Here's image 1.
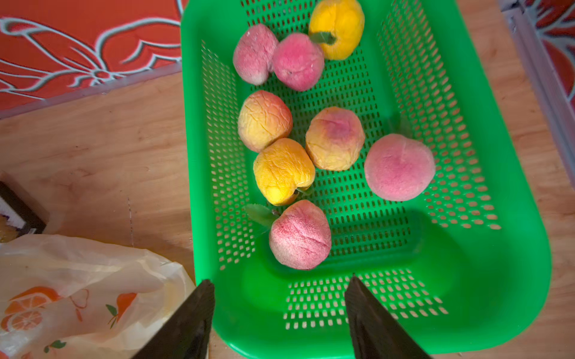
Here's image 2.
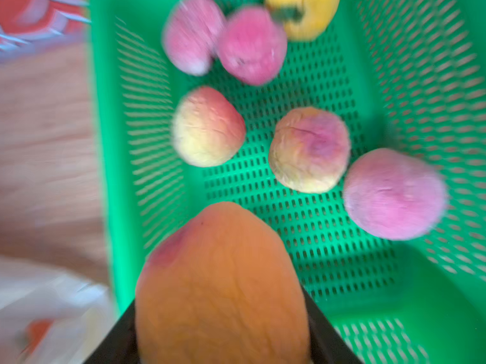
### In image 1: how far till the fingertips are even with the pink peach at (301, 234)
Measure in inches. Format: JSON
{"estimate_in": 3.5}

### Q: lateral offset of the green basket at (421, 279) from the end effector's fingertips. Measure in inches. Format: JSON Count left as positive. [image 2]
{"left_in": -6.7}

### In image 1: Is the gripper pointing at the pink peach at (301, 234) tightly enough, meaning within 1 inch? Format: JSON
{"estimate": false}

